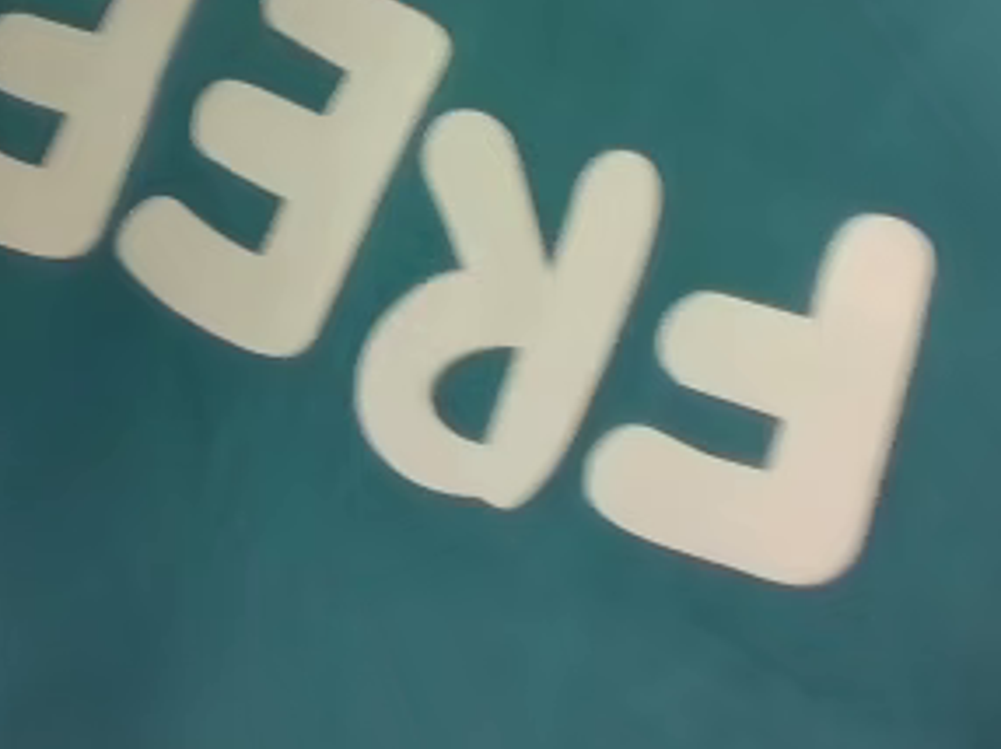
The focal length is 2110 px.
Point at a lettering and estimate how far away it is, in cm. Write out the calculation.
Position in the image: (442, 288)
Edges: (413, 287), (615, 346)
Size in pixels = √((615 − 413)² + (346 − 287)²) = 210 px
Real size ≈ 2.9 cm
Depth = focal length × real size / size in pixels = 2110 × 2.9 / 210 = 29.1 cm
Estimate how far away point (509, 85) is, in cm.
28.9
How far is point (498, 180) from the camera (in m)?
0.28
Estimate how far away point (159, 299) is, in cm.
30.1
